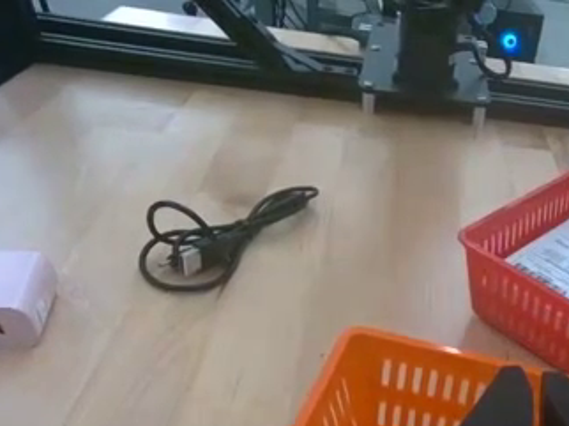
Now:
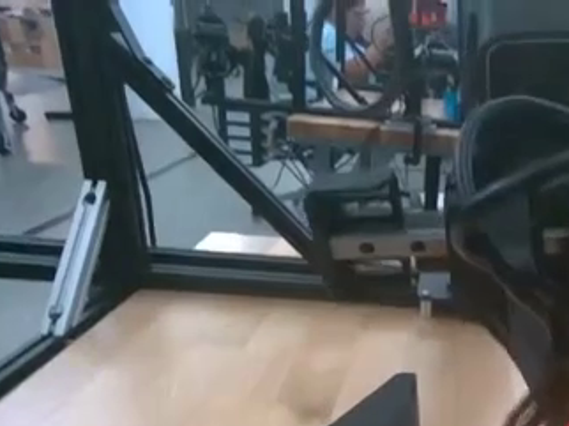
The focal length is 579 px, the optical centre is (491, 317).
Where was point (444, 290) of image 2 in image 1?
[389, 81]
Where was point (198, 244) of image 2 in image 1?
[106, 16]
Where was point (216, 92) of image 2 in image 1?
out of view
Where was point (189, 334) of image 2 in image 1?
[98, 115]
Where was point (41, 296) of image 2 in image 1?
out of view
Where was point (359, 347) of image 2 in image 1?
[292, 138]
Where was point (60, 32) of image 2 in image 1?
out of view
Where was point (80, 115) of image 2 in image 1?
out of view
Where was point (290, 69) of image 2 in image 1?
out of view
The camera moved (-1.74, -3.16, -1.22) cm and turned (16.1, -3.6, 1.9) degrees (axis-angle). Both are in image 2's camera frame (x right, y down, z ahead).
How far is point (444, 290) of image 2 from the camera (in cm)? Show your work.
Same point in image 1: (389, 81)
Lens distortion: small
Without the rotation = (389, 81) rotated by (-16.1, 3.6, -1.9) degrees = (427, 259)
Parallax in y = 259 - 290 = -31 px
Pixels from centre = 259 - 317 = -58 px
Depth = (focal length * move down - pixels from centre * move ahead) / parallax = (579 * (-3.16) - (-58) * (-1.22)) / (-31) = (-1829.64 - 70.76) / (-31) = -1900.4 / (-31) = 61.3 cm
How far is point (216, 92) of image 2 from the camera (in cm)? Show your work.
Same point in image 1: out of view, so can't triangulate
Depth ~ 186.3 cm
